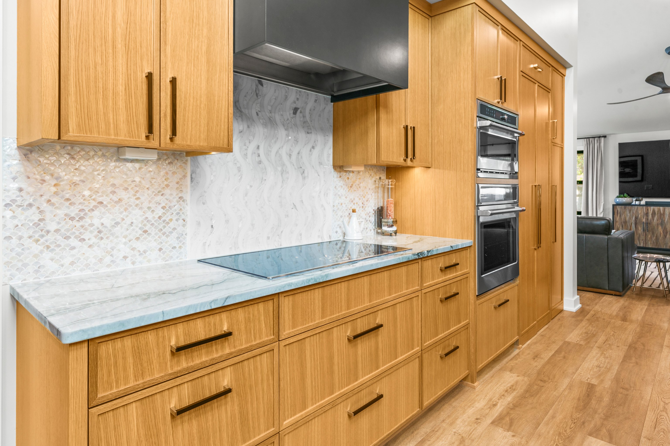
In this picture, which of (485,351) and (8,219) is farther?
(485,351)

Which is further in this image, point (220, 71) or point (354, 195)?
point (354, 195)

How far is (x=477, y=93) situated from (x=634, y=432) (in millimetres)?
2035

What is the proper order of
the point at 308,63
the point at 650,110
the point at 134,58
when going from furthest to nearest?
1. the point at 650,110
2. the point at 308,63
3. the point at 134,58

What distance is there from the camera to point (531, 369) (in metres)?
2.79

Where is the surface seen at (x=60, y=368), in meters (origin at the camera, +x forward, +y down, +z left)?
(0.97, 0.35, 0.66)

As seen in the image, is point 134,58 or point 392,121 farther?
point 392,121

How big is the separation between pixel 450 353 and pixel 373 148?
4.07 feet

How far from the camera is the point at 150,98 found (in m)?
1.29

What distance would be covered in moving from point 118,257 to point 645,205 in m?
10.0

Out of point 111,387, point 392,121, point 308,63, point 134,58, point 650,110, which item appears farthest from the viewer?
point 650,110

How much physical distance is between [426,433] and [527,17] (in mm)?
2877

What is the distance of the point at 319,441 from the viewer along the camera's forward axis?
5.05ft

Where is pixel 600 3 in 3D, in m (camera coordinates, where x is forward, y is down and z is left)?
(3.71, -2.04, -2.46)

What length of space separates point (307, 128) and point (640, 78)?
19.4 ft

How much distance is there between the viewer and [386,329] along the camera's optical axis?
1832mm

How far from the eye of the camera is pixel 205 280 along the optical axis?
54.3 inches

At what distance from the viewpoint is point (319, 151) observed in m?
2.36

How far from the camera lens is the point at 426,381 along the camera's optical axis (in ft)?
6.91

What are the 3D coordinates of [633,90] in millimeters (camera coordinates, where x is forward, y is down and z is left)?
(6352, -2097, -4725)

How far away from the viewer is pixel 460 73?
2.47 meters

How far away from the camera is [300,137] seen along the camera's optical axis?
224 centimetres

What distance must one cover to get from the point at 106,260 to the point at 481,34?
2.41m
